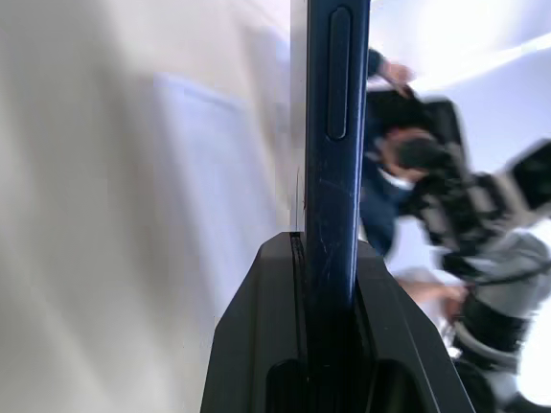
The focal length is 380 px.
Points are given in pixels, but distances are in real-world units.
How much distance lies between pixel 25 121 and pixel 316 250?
0.395 ft

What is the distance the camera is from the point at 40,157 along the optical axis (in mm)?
132

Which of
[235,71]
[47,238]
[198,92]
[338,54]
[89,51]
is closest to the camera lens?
[338,54]

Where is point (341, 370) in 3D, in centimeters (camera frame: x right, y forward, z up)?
(1.2, 6.7, -2.9)

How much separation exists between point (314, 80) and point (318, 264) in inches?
1.20

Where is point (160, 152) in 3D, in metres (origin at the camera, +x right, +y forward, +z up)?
(-0.057, 0.190, 0.027)

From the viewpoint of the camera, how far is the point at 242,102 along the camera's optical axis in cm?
30.6

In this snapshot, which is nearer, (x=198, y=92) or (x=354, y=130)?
(x=354, y=130)

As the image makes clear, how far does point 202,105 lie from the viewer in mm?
241

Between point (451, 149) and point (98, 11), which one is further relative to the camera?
point (451, 149)

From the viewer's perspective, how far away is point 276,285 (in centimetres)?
7.1

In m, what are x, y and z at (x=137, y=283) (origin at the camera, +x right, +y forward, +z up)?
(-0.058, 0.158, -0.032)

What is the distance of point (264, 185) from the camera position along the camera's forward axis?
30.7cm

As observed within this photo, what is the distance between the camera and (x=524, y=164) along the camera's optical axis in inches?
10.48

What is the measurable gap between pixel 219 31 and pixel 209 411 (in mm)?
299

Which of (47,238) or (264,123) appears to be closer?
(47,238)

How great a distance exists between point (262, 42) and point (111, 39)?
0.233 m

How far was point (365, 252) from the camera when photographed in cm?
8.1

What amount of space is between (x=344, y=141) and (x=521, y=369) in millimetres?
434

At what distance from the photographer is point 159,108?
0.649 feet

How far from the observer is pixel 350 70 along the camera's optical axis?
62 millimetres

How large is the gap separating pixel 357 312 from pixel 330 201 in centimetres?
2.1

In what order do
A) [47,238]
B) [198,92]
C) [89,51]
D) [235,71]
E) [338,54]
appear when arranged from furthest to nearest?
[235,71], [198,92], [89,51], [47,238], [338,54]
